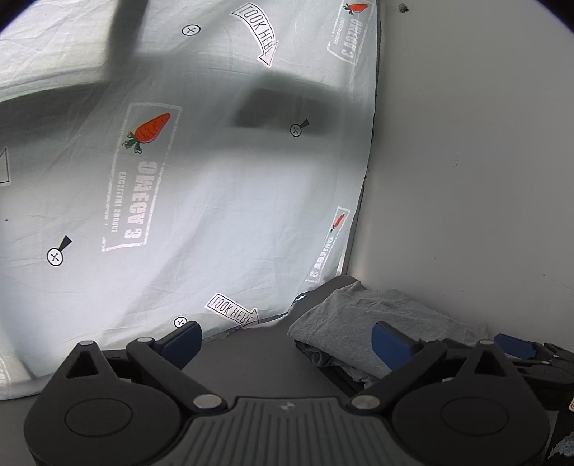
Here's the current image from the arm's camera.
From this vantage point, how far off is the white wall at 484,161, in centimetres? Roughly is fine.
40 cm.
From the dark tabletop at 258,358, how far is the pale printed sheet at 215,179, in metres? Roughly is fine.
0.38 m.
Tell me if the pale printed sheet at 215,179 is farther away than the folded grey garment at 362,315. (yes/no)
No.
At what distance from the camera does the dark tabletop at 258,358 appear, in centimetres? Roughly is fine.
56 cm.
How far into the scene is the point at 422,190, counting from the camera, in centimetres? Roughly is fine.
53 cm.
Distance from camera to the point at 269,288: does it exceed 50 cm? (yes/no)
Yes.
